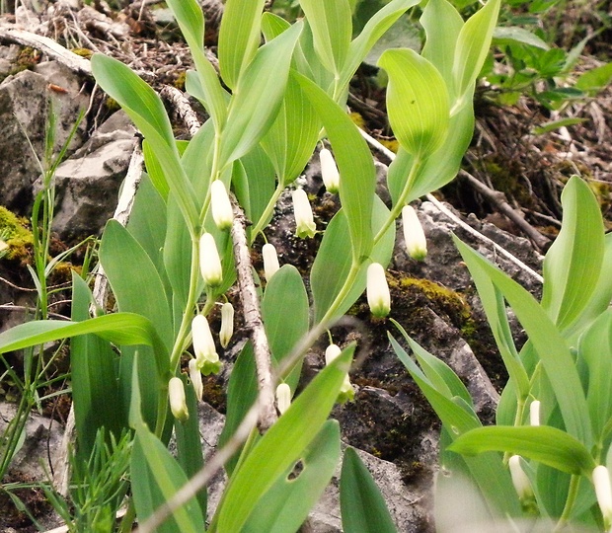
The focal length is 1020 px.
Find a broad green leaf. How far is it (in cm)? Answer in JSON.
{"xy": [542, 345], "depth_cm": 31.8}
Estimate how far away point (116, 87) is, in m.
0.349
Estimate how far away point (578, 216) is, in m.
0.339
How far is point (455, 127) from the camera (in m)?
0.362
